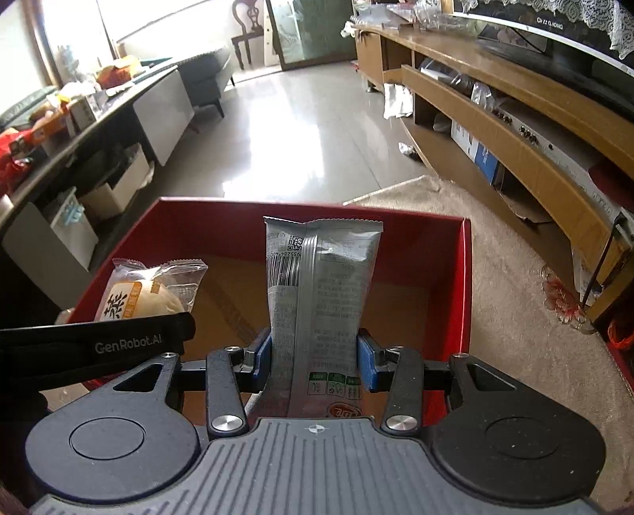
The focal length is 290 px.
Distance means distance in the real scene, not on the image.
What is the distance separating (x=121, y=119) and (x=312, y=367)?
3.217 ft

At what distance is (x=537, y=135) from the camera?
29.1 cm

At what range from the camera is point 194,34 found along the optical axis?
231.2cm

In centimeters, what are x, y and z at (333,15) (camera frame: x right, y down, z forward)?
(13.8, -208.7, 177.9)

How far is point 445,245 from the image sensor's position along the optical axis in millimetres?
185

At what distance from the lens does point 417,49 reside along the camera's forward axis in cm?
47.4

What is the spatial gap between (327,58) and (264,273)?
8.171ft

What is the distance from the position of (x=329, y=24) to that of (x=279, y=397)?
8.860 feet

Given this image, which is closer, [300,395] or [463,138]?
[300,395]

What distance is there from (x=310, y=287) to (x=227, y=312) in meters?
0.13

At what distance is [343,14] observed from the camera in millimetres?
1783

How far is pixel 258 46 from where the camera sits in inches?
94.59

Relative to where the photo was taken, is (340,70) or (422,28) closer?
(422,28)

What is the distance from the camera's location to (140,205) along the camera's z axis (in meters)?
0.78

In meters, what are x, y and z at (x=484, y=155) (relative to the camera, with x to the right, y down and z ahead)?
(0.349, -0.232, 0.511)

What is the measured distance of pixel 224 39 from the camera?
2.43 m

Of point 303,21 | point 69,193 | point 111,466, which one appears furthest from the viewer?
point 303,21

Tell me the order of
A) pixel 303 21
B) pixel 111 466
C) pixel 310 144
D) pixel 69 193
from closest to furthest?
pixel 111 466, pixel 69 193, pixel 310 144, pixel 303 21

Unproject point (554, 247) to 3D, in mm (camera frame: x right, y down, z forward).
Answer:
(417, -35, 394)

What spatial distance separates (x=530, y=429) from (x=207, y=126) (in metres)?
1.66

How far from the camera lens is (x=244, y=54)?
8.163ft

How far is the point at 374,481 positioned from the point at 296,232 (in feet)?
0.38

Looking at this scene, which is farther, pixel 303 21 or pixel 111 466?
pixel 303 21
